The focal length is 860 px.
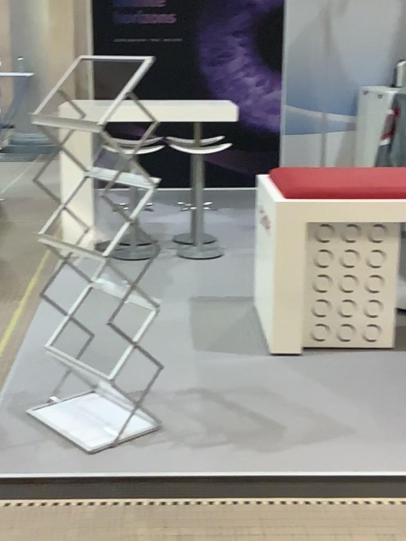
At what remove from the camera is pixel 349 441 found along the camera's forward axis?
3.30 meters

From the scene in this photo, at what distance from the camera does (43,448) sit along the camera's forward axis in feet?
10.5

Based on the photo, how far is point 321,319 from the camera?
13.9ft

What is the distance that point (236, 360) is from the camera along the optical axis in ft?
13.3

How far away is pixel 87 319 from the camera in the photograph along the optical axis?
3.69 metres

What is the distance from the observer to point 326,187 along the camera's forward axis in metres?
4.11

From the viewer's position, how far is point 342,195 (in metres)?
4.04

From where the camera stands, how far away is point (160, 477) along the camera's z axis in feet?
9.87
